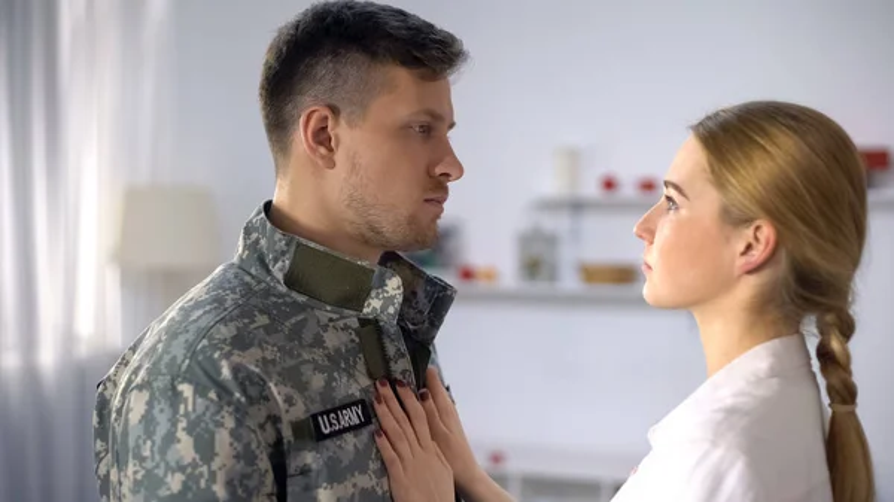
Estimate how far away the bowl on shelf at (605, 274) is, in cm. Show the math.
Endpoints: (579, 272), (638, 274)
Actual size ≈ 25.1 cm
Size in pixels = sqrt((638 - 579)^2 + (274 - 272)^2) = 59 px
Focal length ≈ 1080 px
Depth = focal length * actual size / size in pixels = 1080 * 25.1 / 59 = 459.5 cm
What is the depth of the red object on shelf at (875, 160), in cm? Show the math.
Endpoints: (860, 156), (890, 156)
Actual size ≈ 12.2 cm
Size in pixels = 890 - 860 = 30 px
Depth = focal length * actual size / size in pixels = 1080 * 12.2 / 30 = 439.2 cm
